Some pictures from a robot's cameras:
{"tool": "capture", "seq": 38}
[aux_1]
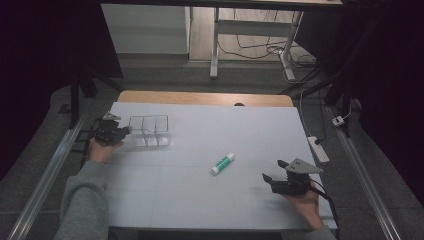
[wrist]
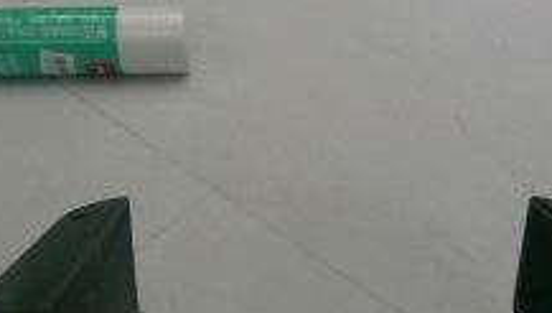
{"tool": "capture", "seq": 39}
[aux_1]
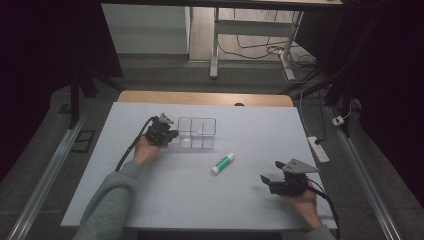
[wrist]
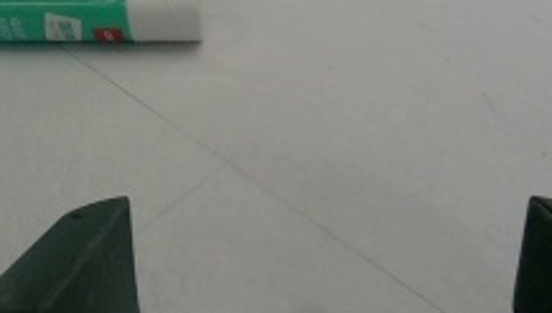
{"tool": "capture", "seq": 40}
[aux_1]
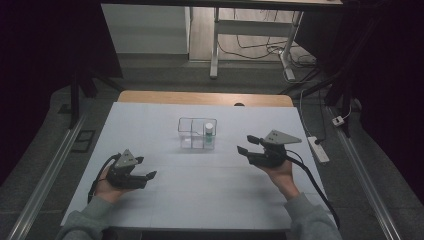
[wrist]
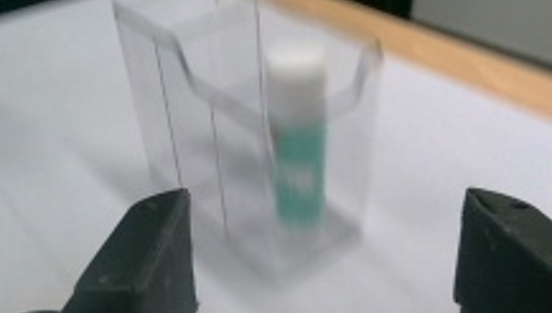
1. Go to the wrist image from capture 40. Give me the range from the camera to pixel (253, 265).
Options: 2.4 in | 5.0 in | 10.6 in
10.6 in
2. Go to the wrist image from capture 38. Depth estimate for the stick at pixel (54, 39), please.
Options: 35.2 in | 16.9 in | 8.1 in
8.1 in
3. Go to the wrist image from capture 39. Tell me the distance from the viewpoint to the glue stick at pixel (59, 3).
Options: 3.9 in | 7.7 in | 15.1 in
7.7 in
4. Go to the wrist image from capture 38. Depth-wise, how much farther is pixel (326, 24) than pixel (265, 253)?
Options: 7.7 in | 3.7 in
3.7 in
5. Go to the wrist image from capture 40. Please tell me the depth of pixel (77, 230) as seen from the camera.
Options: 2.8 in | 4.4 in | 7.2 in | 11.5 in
11.5 in
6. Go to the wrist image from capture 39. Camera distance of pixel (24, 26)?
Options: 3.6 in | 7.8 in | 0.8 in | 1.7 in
7.8 in
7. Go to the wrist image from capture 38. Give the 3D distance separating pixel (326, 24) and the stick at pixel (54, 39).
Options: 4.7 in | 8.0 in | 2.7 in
4.7 in
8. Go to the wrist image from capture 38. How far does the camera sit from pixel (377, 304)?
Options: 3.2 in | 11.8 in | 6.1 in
6.1 in
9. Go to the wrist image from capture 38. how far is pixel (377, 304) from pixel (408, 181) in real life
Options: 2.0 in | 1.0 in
2.0 in
